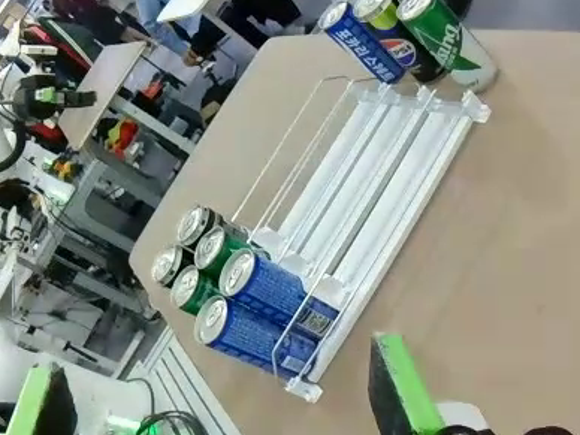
Operator: Farther one, the can rack at [343, 230] or the blue can at [230, 328]?
Robot: can rack
Operator: gripper aperture needed for the blue can at [230, 328]? Answer in millimetres.
Robot: 47
Operator: The green can at [429, 20] — depth? Answer in millimetres.
Robot: 536
